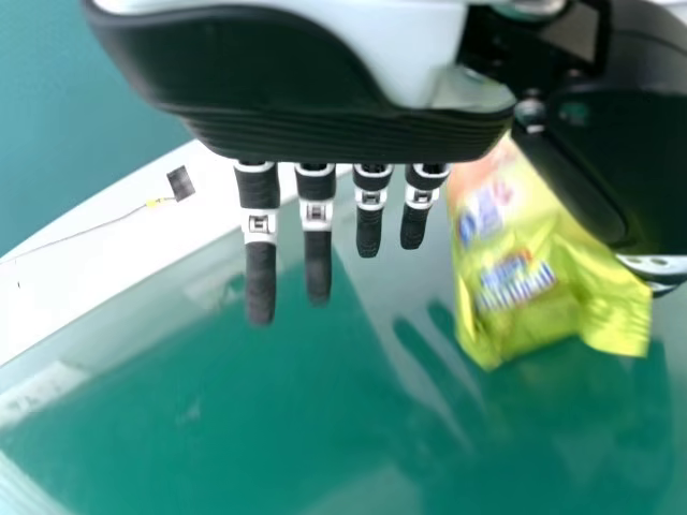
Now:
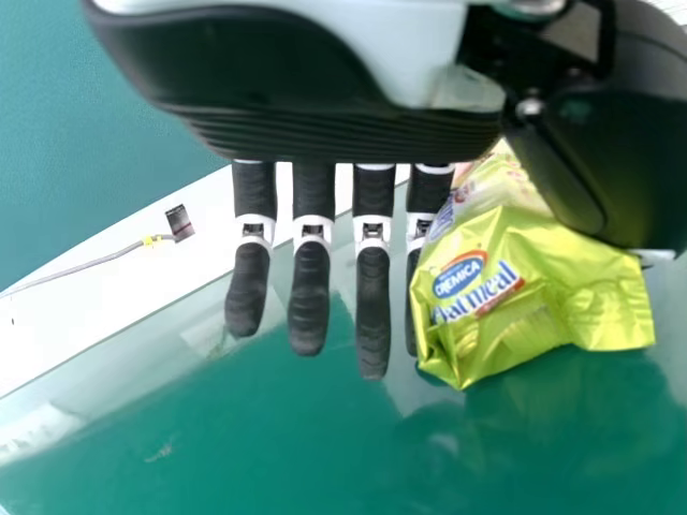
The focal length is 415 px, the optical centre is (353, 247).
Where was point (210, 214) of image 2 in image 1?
[211, 174]
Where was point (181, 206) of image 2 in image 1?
[182, 167]
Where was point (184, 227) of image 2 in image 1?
[184, 186]
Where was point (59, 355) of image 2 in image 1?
[65, 314]
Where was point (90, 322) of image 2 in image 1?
[95, 281]
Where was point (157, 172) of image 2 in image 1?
[157, 133]
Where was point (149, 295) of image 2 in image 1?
[152, 254]
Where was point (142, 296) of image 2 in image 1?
[145, 255]
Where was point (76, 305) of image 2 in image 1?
[81, 265]
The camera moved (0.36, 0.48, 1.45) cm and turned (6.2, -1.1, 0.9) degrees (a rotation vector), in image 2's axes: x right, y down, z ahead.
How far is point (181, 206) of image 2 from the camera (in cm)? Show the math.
Same point in image 1: (182, 167)
Lens distortion: too large to triangulate
Depth ≈ 36.6 cm
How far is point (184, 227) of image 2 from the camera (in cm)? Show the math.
Same point in image 1: (184, 186)
Lens distortion: too large to triangulate
Depth ≈ 35.7 cm
